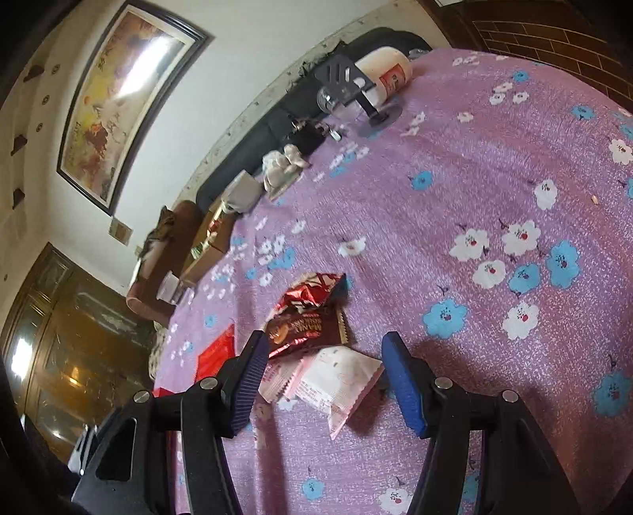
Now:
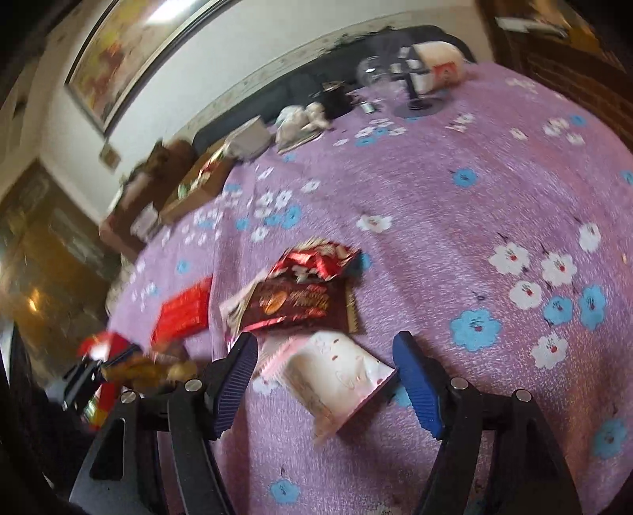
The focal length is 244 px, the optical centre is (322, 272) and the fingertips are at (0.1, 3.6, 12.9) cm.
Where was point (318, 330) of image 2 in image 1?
[320, 348]
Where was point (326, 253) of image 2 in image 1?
[315, 284]
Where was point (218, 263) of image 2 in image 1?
[237, 311]
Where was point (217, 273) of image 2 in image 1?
[237, 320]
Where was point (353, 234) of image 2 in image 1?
[337, 261]
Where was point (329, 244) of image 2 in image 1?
[317, 276]
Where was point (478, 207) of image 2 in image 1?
[436, 206]
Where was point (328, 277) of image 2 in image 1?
[319, 303]
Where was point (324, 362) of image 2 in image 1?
[328, 370]
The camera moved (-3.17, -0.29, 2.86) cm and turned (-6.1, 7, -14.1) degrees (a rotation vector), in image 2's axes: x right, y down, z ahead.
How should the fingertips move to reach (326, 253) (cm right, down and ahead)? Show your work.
Same point in image 1: (315, 284)
Lens distortion: small
Corrected for the turn = (315, 284) rotated by (6.1, -7, 14.1) degrees = (286, 252)
Shift in x = 286 − 326 = -40 px
Pixels from centre = 286 − 322 = -36 px
Depth = (focal length × move right − pixels from centre × move ahead) ÷ shift = (244 × (-3.17) − (-36) × 2.86) ÷ (-40) = (-773.48 − (-102.96)) ÷ (-40) = -670.52 ÷ (-40) = 16.8 cm
Right of the camera = (x − centre x) × depth ÷ focal length = (326 − 322) × 16.8 ÷ 244 = 0.3 cm
Down from the camera = (y − centre y) × depth ÷ focal length = (253 − 272) × 16.8 ÷ 244 = -1.3 cm
From the fingertips = (right, down, depth) − fingertips = (0.3, -1.3, 16.8) − (0.1, 3.6, 12.9) = (0.2, -4.9, 3.9) cm
Is that point where the fingertips would close? no
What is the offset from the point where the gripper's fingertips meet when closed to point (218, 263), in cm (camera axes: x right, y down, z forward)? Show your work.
Same point in image 1: (237, 311)
Lens distortion: small
Corrected for the turn = (237, 311) rotated by (6.1, -7, 14.1) degrees = (199, 260)
Shift in x = 199 − 218 = -19 px
Pixels from centre = 199 − 322 = -123 px
Depth = (focal length × move right − pixels from centre × move ahead) ÷ shift = (244 × (-3.17) − (-123) × 2.86) ÷ (-19) = (-773.48 − (-351.78)) ÷ (-19) = -421.7 ÷ (-19) = 22.2 cm
Right of the camera ≈ -10.1 cm
Down from the camera ≈ -0.9 cm
From the fingertips = (right, down, depth) − fingertips = (-10.1, -0.9, 22.2) − (0.1, 3.6, 12.9) = (-10.2, -4.5, 9.3) cm
Is that point where the fingertips would close? no
